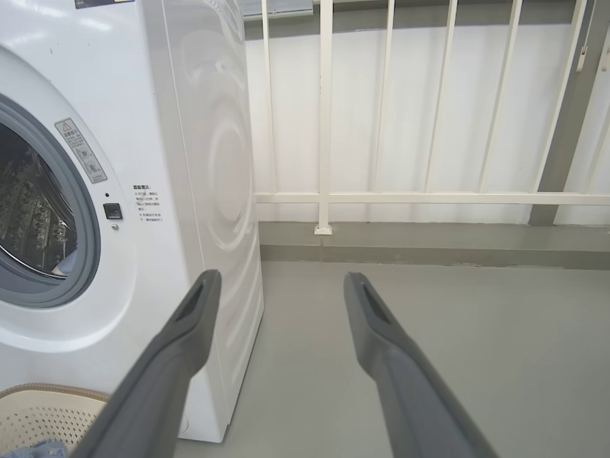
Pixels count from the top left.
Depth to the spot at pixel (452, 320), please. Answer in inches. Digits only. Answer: 32.5
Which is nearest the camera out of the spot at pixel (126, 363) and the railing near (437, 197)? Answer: spot at pixel (126, 363)
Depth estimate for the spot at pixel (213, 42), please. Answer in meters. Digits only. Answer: 0.432
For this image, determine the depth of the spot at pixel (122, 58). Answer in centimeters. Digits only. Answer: 28.6
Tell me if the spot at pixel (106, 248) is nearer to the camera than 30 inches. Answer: Yes
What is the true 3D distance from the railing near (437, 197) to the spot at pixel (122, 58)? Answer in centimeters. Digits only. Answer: 102.0
